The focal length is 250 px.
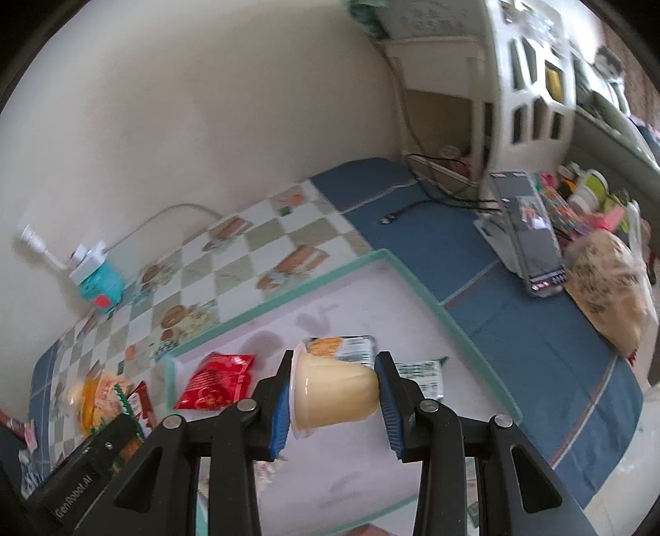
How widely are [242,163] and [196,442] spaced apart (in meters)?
0.493

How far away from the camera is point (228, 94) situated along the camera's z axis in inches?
12.66

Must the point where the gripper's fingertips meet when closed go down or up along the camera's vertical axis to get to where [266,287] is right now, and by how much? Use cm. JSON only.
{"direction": "up", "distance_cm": 4.0}

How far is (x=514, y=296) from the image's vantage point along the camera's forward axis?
0.805 feet

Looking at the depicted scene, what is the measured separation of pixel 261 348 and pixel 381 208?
0.908 feet

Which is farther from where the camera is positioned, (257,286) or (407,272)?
(257,286)

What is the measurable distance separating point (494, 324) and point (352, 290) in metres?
0.167

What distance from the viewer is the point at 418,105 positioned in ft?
1.460

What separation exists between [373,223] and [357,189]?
114 millimetres

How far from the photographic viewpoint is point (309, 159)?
1.598 ft

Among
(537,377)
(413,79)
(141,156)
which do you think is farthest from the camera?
(413,79)

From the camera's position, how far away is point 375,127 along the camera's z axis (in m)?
0.490

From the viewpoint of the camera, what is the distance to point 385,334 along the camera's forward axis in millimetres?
252

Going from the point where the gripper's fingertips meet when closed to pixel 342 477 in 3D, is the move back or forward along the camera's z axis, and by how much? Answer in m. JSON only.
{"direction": "forward", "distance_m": 0.043}

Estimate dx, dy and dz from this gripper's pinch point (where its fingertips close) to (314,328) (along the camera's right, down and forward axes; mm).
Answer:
(-22, 5, 144)

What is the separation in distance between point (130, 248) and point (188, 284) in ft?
0.705

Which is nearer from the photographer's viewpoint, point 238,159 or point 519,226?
point 519,226

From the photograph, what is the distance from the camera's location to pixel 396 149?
1.803 ft

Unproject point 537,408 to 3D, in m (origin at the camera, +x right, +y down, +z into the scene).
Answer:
(0.195, 0.113, 0.164)

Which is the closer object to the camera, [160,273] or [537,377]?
[537,377]

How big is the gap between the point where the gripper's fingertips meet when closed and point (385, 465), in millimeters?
125

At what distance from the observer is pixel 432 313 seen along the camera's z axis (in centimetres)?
24.2

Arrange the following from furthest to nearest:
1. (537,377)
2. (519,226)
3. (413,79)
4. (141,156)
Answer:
(413,79) > (141,156) > (519,226) > (537,377)

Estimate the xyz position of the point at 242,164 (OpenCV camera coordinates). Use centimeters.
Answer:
(-18.1, -24.8, 43.2)

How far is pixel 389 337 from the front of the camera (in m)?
0.249

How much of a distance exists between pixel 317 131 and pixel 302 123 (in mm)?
39

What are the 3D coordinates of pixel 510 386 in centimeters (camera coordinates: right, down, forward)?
(16.9, 9.3, 18.8)
